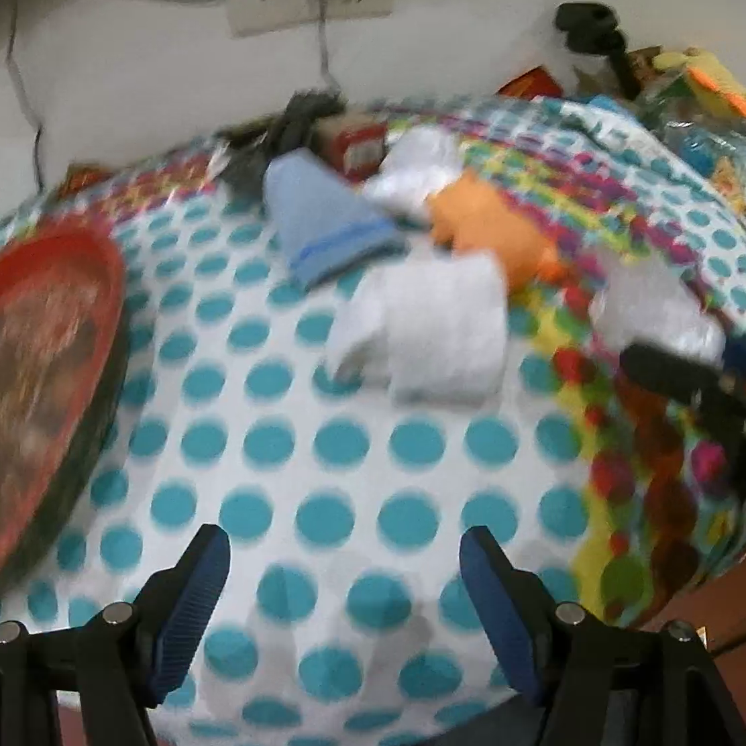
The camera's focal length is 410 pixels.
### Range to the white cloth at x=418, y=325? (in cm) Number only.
15.6

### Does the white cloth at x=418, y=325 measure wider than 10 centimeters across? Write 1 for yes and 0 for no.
0

